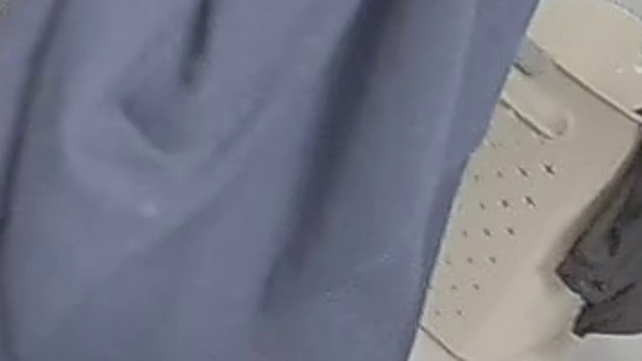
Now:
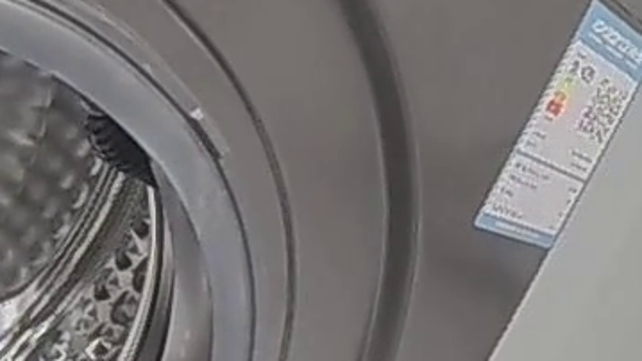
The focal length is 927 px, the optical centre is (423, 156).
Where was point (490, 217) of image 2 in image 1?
out of view
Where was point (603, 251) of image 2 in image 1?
out of view
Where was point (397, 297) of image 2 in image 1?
out of view
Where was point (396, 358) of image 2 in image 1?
out of view
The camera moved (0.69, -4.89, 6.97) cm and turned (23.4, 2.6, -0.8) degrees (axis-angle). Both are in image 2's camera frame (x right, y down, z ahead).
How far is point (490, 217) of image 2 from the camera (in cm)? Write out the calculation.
In image 1: out of view, so can't triangulate
Estimated depth ≈ 40.6 cm
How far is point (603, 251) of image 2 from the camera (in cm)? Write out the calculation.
In image 1: out of view, so can't triangulate
Estimated depth ≈ 154.7 cm
